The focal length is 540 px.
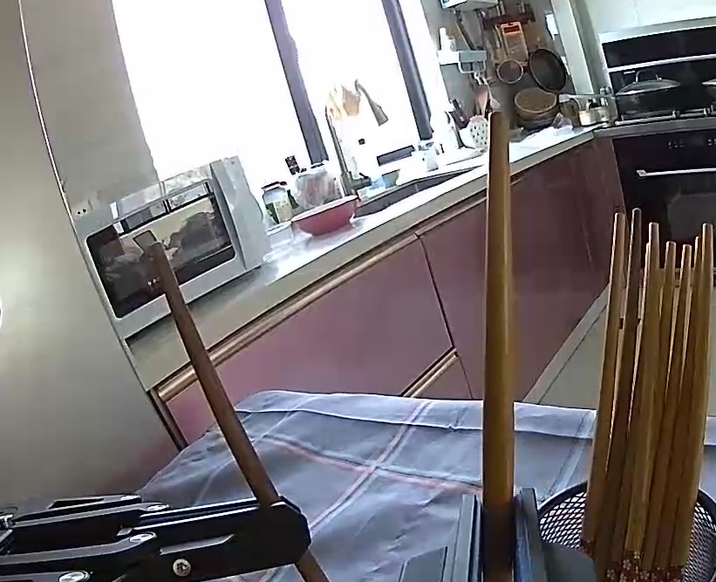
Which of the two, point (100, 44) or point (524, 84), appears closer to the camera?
point (100, 44)

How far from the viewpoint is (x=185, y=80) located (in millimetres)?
1556

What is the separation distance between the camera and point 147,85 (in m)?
1.45

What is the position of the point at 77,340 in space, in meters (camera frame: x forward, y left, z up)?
(0.612, 0.361, -0.046)

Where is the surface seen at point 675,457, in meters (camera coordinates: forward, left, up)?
(0.175, -0.123, -0.064)

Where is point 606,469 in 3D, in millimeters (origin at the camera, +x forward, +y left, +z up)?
(196, -102, -73)

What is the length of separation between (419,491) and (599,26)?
2.79 m

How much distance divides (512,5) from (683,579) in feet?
9.90

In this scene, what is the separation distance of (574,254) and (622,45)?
4.008ft

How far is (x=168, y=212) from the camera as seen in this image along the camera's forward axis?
3.245 feet

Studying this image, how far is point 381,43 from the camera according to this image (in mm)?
2273

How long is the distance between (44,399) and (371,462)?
1.391 feet

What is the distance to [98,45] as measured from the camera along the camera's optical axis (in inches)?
47.98

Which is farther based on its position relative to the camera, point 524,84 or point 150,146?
point 524,84

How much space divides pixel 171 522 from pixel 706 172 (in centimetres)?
231.7

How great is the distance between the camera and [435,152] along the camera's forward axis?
223.0cm

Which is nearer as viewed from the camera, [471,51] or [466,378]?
[466,378]

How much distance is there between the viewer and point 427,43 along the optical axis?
228.1 centimetres

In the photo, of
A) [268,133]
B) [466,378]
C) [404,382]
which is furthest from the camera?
[268,133]

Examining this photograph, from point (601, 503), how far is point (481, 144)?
7.578 ft

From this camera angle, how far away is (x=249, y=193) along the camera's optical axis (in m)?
1.15

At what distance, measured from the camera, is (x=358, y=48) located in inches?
84.97

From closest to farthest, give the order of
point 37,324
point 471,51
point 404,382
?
1. point 37,324
2. point 404,382
3. point 471,51
